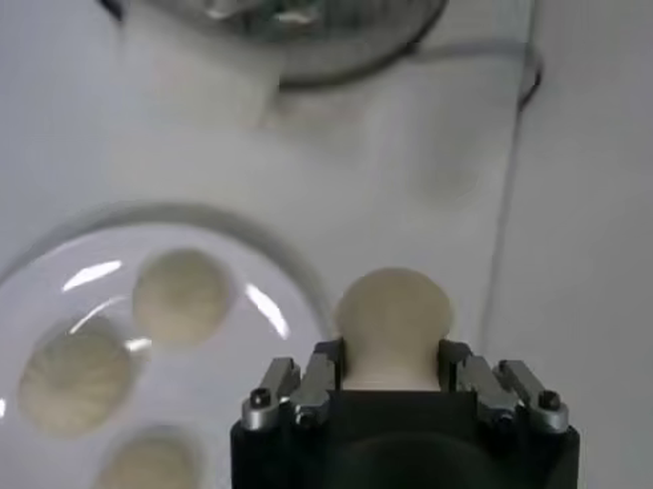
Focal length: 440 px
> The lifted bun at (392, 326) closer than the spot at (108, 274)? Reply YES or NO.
YES
